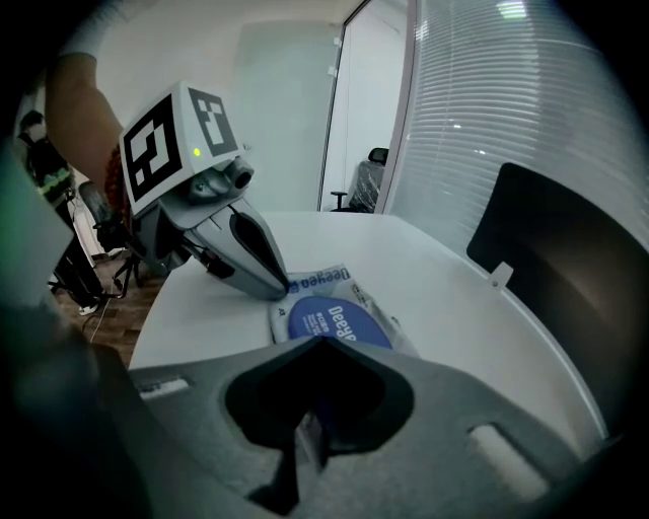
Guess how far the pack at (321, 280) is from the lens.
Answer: 180 millimetres
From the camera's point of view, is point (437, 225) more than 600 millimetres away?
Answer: No
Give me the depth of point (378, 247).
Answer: 298 millimetres
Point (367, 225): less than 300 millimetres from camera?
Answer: No
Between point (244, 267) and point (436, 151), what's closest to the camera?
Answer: Point (244, 267)
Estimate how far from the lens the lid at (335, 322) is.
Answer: 124 millimetres
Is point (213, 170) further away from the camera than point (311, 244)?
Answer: No
